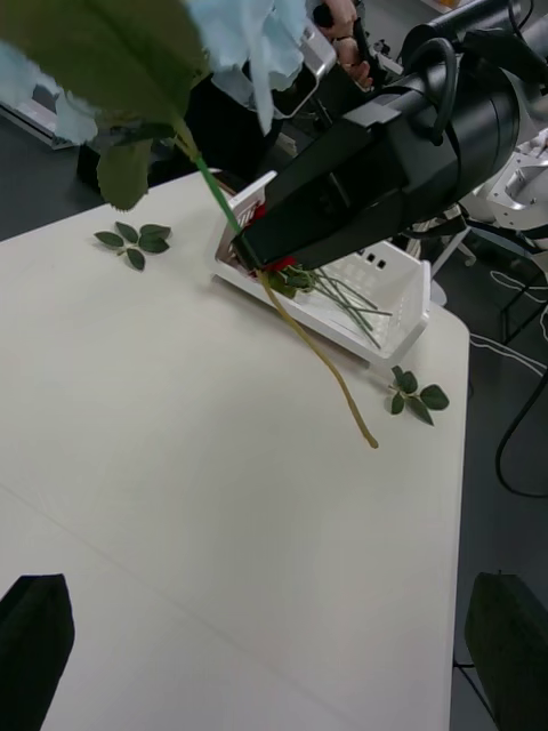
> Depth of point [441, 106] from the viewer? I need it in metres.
about 0.227 m
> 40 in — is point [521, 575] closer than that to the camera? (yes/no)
no
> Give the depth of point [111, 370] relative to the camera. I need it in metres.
about 0.535 m
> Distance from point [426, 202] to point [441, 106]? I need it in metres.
about 0.048 m
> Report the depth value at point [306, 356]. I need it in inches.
about 28.0 in
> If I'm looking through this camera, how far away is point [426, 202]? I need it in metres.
about 0.235 m
